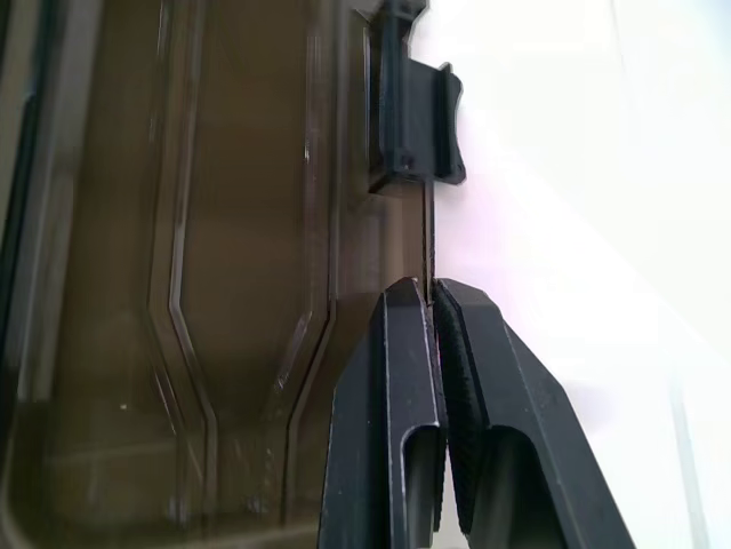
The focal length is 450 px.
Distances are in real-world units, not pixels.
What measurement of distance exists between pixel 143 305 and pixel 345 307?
0.042 metres

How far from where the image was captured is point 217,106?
0.336 feet

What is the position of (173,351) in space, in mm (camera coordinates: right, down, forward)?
(-36, 15, 87)

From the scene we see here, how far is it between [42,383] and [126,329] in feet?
0.051

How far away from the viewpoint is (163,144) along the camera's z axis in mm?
94

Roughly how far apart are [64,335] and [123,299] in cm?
1.1

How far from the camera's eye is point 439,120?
121 mm

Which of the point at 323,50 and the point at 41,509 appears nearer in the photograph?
the point at 41,509

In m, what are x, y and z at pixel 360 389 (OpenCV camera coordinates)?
(0.000, 0.017, 0.066)

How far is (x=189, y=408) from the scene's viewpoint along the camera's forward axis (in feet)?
0.282

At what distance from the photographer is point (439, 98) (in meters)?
0.122

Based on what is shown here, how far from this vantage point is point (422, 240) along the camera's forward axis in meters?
0.116

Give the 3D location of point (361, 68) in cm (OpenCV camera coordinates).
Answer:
(0.0, -5.6, 12.2)

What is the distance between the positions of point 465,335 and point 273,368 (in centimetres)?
4.2

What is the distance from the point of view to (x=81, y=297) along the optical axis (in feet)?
0.270

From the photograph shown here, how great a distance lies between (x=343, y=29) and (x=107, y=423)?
0.363 feet

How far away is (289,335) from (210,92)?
58 millimetres

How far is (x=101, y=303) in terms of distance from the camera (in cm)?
8.4

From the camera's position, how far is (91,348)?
82mm

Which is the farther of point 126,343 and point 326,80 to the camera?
point 326,80
